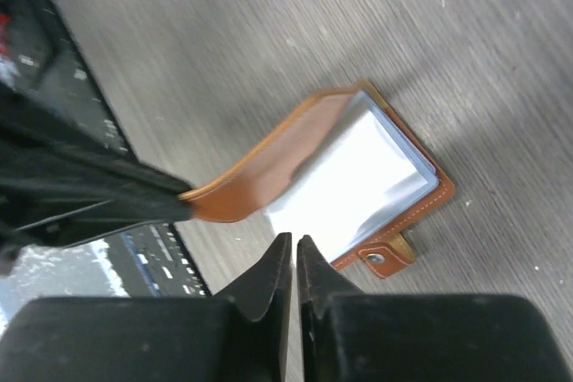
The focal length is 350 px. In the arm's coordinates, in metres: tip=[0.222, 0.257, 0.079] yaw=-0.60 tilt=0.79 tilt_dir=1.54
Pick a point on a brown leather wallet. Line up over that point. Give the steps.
Brown leather wallet: at (250, 186)
Going straight down, the gripper lands at: (347, 207)
Gap right in the picture: about -0.027 m
Gap up in the picture: about 0.020 m
Picture right, in the arm's axes = (cos(yaw), sin(yaw)) = (cos(-0.60), sin(-0.60)) = (0.825, -0.565)
Picture up, in the arm's axes = (-sin(yaw), cos(yaw)) = (0.565, 0.825)
Move = gap right * picture right + gap up * picture up = -0.027 * (0.825, -0.565) + 0.020 * (0.565, 0.825) = (-0.011, 0.032) m
Target = tip + move = (0.222, 0.257) + (-0.011, 0.032) = (0.211, 0.289) m
Length of the move = sqrt((-0.011)^2 + 0.032^2) = 0.034 m
Lined up before the move (within 0.02 m)? 0.034 >= 0.02, so no
